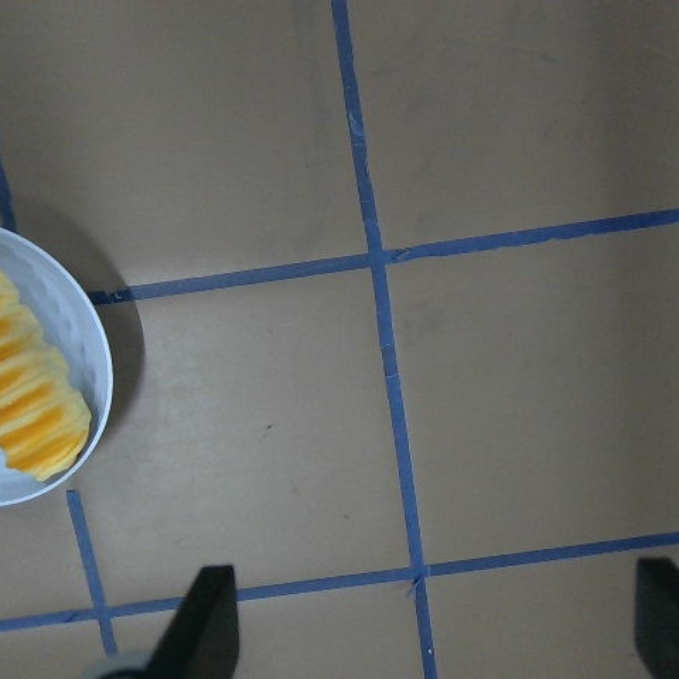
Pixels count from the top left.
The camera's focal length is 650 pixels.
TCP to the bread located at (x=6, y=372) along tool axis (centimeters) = 26.8
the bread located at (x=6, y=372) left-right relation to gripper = left
